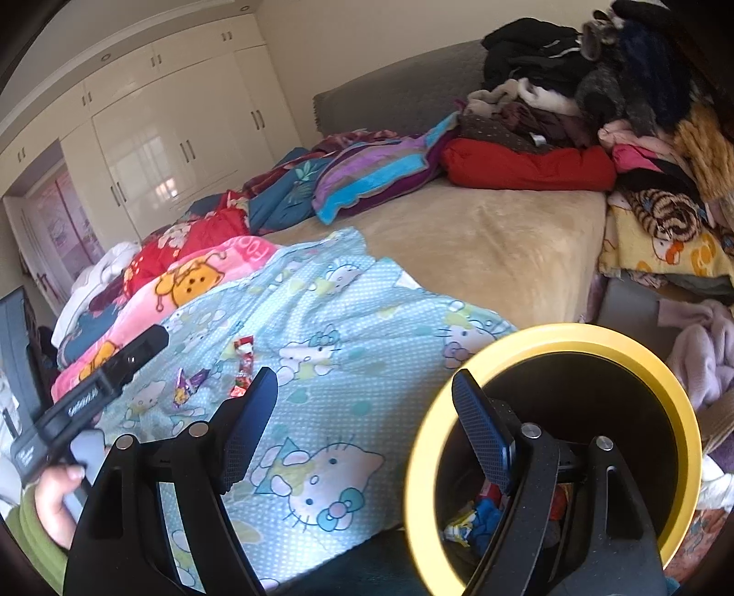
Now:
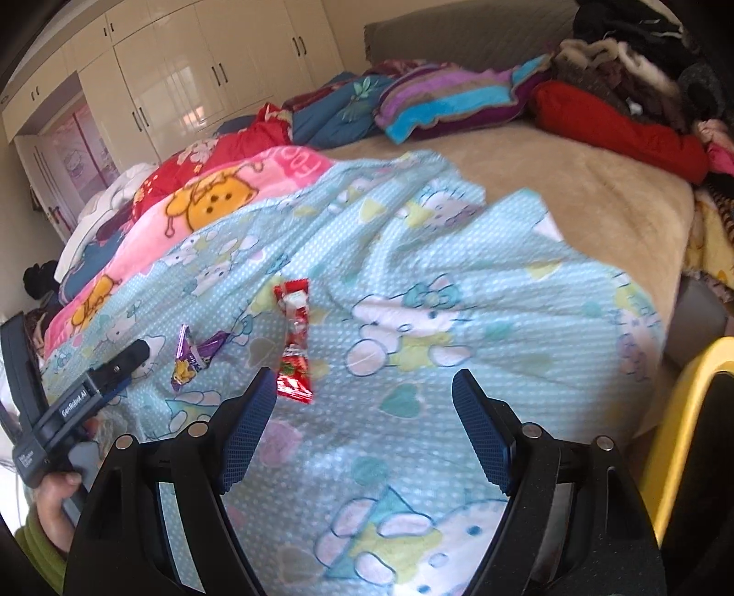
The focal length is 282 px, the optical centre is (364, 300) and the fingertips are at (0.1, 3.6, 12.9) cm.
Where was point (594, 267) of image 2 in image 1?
[429, 301]
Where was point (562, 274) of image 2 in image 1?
[402, 312]
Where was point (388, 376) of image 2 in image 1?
[293, 384]
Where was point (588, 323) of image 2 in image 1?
[417, 339]
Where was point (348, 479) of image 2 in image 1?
[269, 438]
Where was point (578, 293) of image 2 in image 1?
[414, 321]
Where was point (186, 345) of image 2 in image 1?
[182, 379]
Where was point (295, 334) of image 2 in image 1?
[245, 367]
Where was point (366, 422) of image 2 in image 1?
[279, 407]
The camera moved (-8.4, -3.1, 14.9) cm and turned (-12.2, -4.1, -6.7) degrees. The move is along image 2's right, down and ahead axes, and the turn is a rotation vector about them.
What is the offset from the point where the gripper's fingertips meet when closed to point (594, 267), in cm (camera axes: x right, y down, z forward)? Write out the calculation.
Match in image 1: (429, 301)
Lens distortion: too large to triangulate
Depth by eye ~ 17.5 cm
Right of the camera ~ 19.1 cm
Down from the camera ~ -2.8 cm
From the fingertips = (right, down, depth) - fingertips = (19.1, -2.8, 17.5) - (0.1, 3.6, 12.9) = (19.0, -6.4, 4.6) cm
Would the fingertips close on that exact spot? no
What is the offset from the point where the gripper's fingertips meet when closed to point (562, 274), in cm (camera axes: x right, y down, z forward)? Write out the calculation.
Match in image 1: (402, 312)
Lens distortion: too large to triangulate
Depth by eye ~ 18.3 cm
Right of the camera ~ 15.6 cm
Down from the camera ~ -2.1 cm
From the fingertips = (right, down, depth) - fingertips = (15.6, -2.1, 18.3) - (0.1, 3.6, 12.9) = (15.5, -5.7, 5.4) cm
Would the fingertips close on that exact spot? no
